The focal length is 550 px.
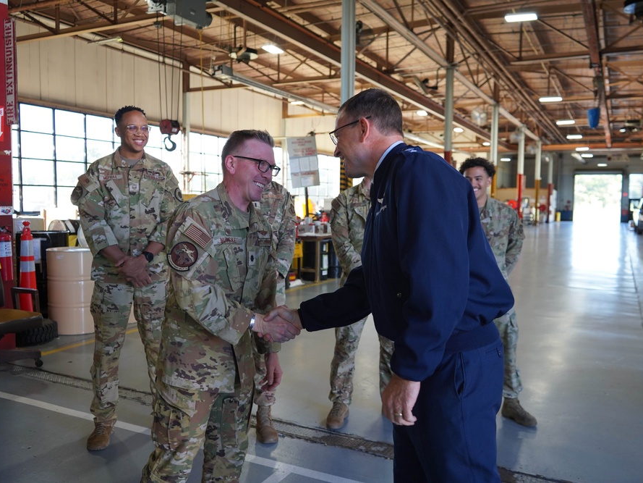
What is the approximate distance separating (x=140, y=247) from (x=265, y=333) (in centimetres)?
166

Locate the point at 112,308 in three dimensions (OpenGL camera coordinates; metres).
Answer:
(-1.26, -0.40, -3.31)

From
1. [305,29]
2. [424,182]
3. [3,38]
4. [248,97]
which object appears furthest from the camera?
[248,97]

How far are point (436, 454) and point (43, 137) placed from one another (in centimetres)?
1701

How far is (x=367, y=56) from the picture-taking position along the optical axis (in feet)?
53.7

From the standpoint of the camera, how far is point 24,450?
3270 mm

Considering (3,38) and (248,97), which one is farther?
(248,97)

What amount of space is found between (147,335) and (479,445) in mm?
2251

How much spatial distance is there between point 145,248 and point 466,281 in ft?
7.98

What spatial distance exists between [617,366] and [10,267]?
575cm

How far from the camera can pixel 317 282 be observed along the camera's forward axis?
9.89 meters

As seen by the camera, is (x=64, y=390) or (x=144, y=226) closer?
(x=144, y=226)

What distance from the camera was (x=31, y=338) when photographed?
548 cm

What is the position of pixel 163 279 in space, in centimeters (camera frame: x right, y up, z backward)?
(-98, -24, -343)

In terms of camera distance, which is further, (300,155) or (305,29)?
(305,29)

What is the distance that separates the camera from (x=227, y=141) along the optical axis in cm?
223

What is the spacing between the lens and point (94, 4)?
45.2 ft

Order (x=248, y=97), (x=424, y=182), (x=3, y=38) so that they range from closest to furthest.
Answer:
(x=424, y=182)
(x=3, y=38)
(x=248, y=97)

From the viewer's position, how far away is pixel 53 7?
538 inches

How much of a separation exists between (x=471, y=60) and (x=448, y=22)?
5.14 metres

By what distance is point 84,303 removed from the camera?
600 centimetres

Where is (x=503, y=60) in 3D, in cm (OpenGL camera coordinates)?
(516, 512, -1541)

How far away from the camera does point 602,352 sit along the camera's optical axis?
5415 mm
